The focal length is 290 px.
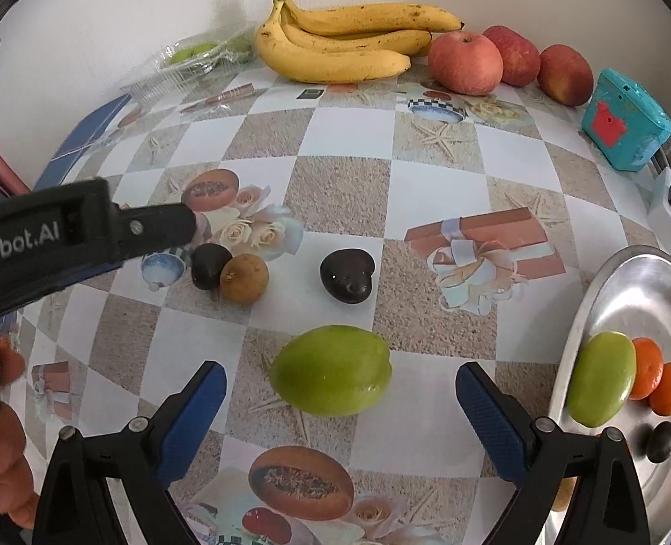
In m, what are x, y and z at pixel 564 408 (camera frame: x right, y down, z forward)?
(0.119, 0.069, 0.101)

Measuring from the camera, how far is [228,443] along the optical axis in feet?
0.403

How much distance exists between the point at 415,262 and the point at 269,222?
92 millimetres

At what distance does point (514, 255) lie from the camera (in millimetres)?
145

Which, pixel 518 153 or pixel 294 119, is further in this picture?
pixel 294 119

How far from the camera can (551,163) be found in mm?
171

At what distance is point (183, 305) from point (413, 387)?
0.461ft

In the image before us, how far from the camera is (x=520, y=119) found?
196 mm

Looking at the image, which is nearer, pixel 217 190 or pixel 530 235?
pixel 530 235

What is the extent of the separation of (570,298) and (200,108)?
1.227 ft

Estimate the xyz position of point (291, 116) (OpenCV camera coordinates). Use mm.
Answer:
(-38, -133, 217)

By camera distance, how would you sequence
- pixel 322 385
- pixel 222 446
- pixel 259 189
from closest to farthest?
pixel 322 385 → pixel 222 446 → pixel 259 189

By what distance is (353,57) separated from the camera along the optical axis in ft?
0.688

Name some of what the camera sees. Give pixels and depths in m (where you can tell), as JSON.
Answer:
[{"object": "tray", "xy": [659, 290]}, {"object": "mango", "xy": [332, 370], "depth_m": 0.104}, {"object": "tablecloth", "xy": [350, 196], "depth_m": 0.174}]

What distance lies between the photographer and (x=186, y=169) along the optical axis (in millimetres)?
212

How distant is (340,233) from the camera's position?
0.166 meters

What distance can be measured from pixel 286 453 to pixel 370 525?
57 mm

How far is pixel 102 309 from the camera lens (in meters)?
0.168
